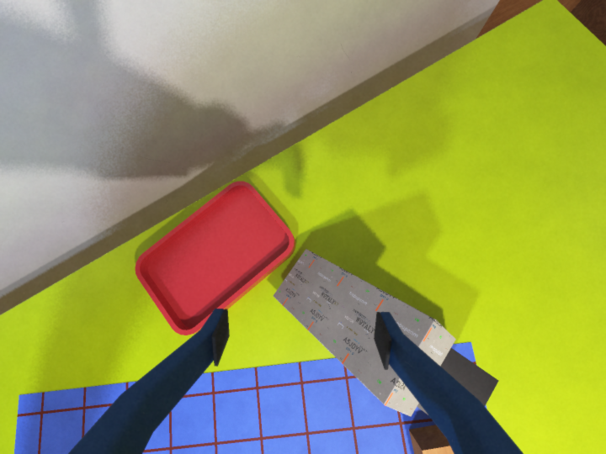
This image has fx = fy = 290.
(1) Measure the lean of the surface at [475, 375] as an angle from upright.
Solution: around 90 deg
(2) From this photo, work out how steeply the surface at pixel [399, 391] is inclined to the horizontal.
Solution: around 43 deg
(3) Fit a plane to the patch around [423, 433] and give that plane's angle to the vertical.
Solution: around 0 deg
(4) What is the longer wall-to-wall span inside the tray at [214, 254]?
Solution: around 0.179 m
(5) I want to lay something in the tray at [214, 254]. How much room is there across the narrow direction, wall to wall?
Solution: around 0.115 m
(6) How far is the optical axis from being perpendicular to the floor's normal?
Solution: around 77 deg
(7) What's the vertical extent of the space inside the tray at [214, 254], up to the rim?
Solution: around 0.019 m
